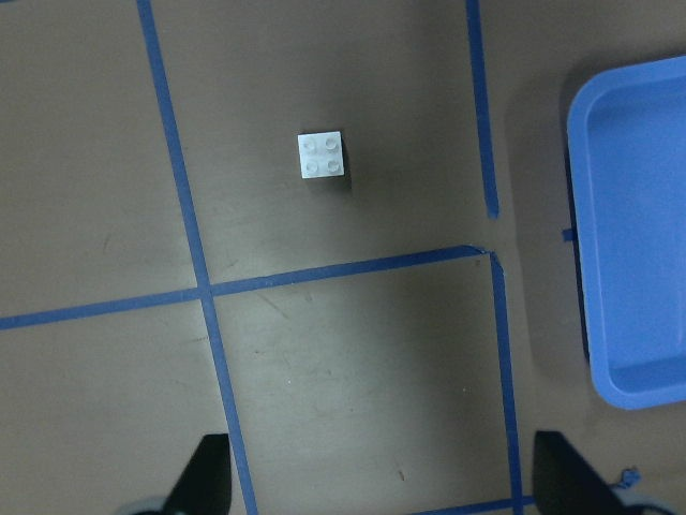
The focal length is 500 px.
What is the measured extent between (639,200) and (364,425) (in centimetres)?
26.8

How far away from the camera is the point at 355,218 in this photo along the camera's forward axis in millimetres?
365

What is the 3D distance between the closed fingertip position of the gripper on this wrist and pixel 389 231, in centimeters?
22.3

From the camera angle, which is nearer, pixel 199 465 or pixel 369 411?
pixel 199 465

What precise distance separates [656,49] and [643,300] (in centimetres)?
18.1

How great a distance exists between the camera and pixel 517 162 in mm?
359

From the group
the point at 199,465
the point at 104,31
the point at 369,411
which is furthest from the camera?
the point at 369,411

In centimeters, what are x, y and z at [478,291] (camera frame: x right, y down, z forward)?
(10.1, 2.4, 37.8)

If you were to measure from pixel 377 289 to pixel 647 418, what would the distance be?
0.799ft

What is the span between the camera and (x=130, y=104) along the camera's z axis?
34.6 cm

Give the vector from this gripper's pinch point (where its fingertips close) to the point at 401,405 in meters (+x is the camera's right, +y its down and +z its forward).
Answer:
(0.032, 0.058, 0.234)

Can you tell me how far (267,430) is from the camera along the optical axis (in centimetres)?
39.6

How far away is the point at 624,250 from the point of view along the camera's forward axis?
370 mm

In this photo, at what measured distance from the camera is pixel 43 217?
1.180ft

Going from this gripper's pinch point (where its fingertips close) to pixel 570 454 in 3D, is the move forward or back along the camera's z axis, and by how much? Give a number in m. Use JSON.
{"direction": "back", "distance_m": 0.032}

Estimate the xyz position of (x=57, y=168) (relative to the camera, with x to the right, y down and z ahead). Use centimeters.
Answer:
(-20.5, -6.5, 35.3)

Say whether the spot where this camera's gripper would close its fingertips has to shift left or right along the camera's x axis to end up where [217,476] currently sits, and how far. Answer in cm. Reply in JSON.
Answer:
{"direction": "left", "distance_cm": 4.6}

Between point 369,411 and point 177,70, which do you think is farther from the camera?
point 369,411

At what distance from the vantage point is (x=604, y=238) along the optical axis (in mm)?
368

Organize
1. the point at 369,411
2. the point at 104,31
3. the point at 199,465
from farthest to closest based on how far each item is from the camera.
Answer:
the point at 369,411, the point at 104,31, the point at 199,465

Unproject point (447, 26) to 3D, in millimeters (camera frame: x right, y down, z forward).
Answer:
(70, -160, 342)

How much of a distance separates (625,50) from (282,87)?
241 mm

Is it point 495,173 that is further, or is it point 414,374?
point 414,374

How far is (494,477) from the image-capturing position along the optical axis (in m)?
0.409

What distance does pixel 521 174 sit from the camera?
36.1cm

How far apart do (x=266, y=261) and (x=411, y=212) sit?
11.3 centimetres

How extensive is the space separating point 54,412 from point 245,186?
235 millimetres
